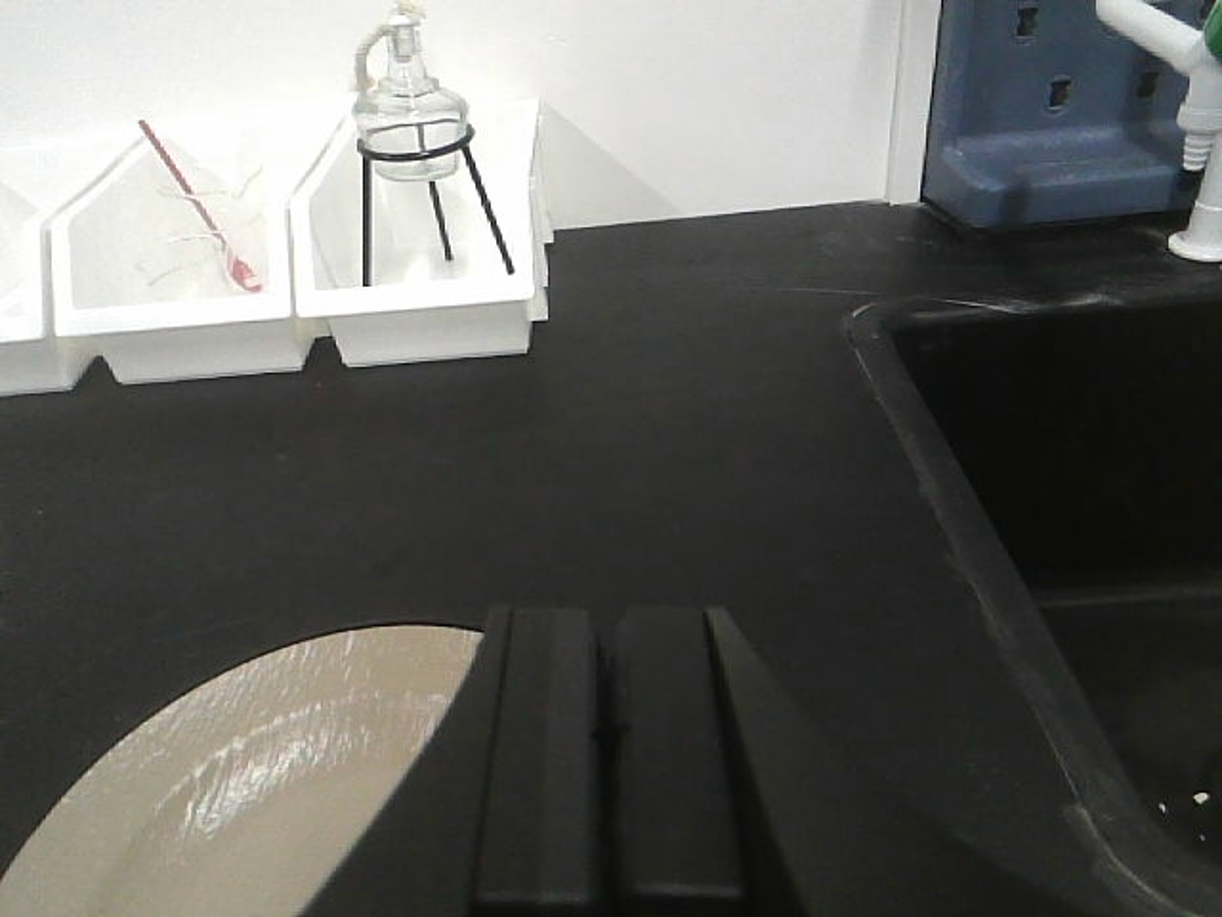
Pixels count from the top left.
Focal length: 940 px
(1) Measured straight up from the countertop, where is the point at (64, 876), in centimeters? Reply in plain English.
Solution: Relative to the countertop, the height of the point at (64, 876) is 4.4 cm.
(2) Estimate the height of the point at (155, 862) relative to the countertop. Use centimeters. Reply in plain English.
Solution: Measured up from the countertop, the point at (155, 862) is at 3.5 cm.
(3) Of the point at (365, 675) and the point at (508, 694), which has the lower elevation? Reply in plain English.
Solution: The one that's lower is the point at (365, 675).
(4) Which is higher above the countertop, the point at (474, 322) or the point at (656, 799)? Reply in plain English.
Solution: The one that's higher is the point at (656, 799).
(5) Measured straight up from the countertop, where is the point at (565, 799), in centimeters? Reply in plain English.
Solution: The point at (565, 799) is 25.6 cm above the countertop.
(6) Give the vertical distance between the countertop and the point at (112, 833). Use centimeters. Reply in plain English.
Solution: Measured up from the countertop, the point at (112, 833) is at 4.2 cm.
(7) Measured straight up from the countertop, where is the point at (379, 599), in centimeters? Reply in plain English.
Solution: The point at (379, 599) is 0.0 cm above the countertop.
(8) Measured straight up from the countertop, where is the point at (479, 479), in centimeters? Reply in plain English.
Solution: Relative to the countertop, the height of the point at (479, 479) is 0.0 cm.
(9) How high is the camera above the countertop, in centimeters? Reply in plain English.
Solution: The camera is 33.0 cm above the countertop.
